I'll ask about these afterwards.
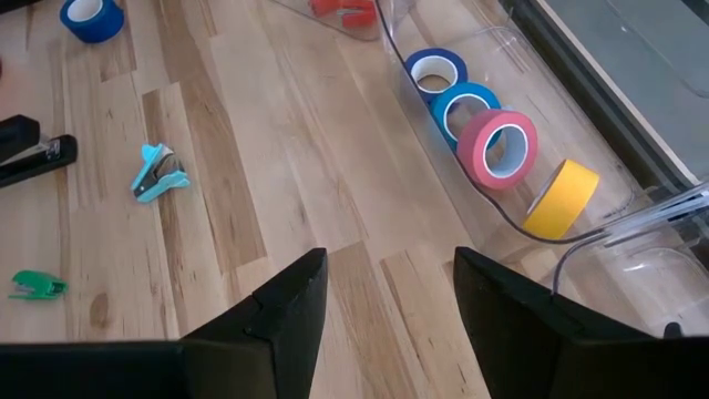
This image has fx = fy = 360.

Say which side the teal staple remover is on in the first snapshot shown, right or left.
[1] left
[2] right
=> 1
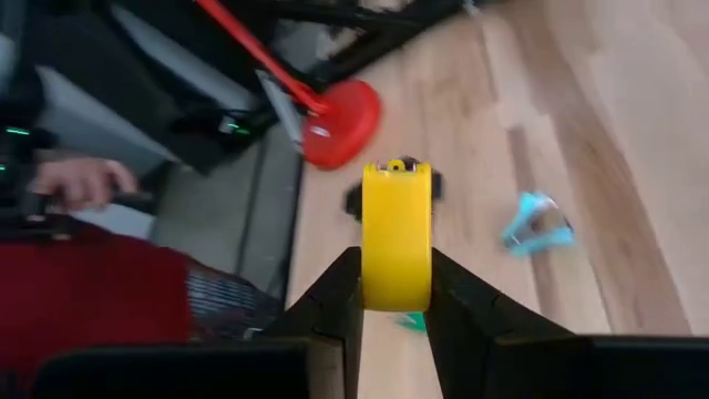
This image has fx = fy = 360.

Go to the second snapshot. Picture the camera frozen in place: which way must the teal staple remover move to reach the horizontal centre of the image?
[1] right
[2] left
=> 2
